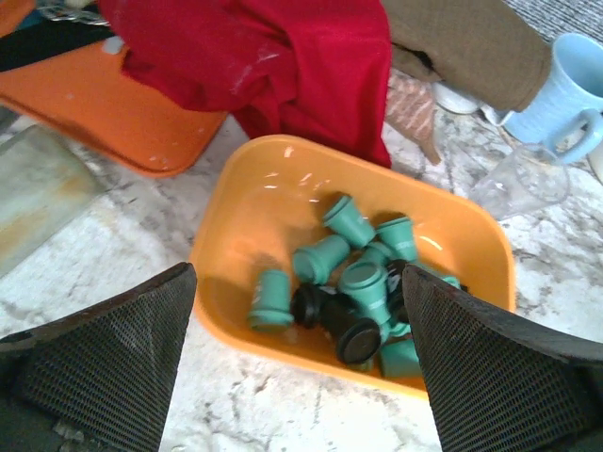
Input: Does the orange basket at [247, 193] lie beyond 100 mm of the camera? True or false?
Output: True.
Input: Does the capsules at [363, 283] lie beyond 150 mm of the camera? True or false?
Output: True.
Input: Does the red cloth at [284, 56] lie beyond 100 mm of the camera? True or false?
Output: True.
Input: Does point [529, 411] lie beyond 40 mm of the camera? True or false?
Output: True.
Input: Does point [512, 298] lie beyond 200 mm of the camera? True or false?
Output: True.
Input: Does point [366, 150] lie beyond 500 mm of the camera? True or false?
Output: False.
